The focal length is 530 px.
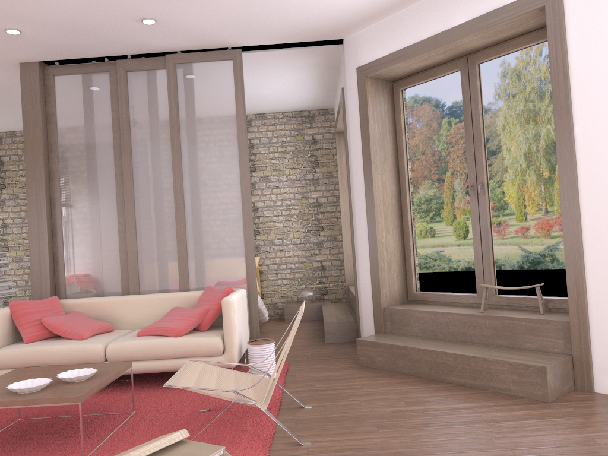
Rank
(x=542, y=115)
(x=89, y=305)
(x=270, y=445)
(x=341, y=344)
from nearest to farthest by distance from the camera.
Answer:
(x=270, y=445) < (x=542, y=115) < (x=89, y=305) < (x=341, y=344)

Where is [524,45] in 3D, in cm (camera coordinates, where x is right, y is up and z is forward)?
(181, 150, 432)

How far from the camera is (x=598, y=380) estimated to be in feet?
11.9

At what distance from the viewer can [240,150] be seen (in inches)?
215

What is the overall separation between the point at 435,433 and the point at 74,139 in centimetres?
461

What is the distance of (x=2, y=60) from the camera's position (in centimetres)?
543

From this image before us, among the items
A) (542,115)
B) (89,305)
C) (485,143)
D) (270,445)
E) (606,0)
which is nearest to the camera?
(270,445)

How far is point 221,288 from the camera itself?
5.44m

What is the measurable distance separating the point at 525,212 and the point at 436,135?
3.79ft

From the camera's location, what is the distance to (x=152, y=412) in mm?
3803

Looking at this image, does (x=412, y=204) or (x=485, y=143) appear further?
(x=412, y=204)

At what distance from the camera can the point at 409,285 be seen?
17.5 feet

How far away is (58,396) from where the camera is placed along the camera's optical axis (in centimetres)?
299

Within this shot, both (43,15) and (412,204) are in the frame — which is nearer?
(43,15)

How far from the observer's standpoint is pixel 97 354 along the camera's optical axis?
4.38 metres

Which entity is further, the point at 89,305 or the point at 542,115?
the point at 89,305

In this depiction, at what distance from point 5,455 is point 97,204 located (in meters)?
2.95

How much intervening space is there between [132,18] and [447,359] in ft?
12.9

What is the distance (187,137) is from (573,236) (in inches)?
146

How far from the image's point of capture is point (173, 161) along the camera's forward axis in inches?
215

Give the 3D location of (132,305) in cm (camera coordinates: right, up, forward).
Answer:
(-170, -76, 520)

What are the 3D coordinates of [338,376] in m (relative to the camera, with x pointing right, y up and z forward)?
(0.30, -1.27, 4.53)

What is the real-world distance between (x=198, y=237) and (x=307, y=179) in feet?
10.4
